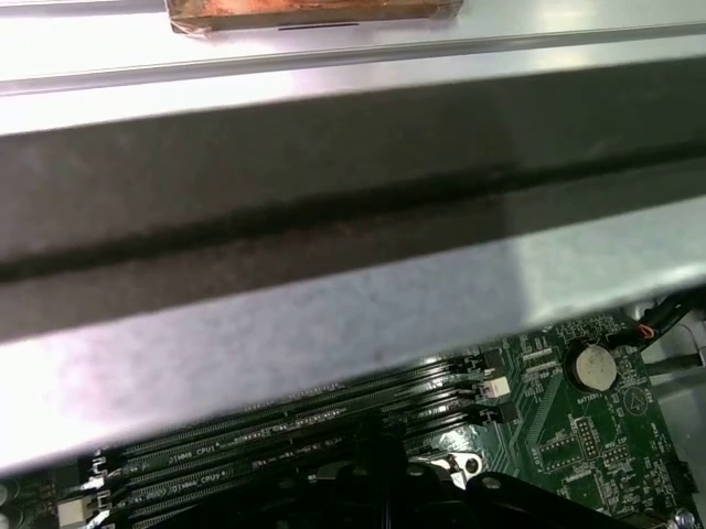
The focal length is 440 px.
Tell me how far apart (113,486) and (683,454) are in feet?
0.821

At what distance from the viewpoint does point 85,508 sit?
13.5 cm

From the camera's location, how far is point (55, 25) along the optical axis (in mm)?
203

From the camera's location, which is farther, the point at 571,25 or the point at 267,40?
the point at 571,25

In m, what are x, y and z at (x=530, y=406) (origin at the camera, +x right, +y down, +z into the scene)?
(0.077, 0.058, 0.187)

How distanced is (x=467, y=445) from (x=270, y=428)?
0.262 feet

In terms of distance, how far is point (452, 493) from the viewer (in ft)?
0.278

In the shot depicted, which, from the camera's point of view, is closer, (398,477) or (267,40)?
(398,477)

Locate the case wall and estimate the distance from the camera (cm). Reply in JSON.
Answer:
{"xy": [330, 222], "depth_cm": 2.8}

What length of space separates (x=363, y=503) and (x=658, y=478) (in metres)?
0.180

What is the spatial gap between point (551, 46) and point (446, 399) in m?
0.217

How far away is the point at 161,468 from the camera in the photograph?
0.506 ft

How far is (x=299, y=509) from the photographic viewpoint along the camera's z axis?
7.6 cm

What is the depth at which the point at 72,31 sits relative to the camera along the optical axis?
204mm

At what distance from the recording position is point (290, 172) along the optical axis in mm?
27

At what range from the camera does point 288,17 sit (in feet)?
0.742

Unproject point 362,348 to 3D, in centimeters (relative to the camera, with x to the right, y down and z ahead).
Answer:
(0.1, 0.5, 2.7)

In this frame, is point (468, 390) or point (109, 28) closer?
point (468, 390)
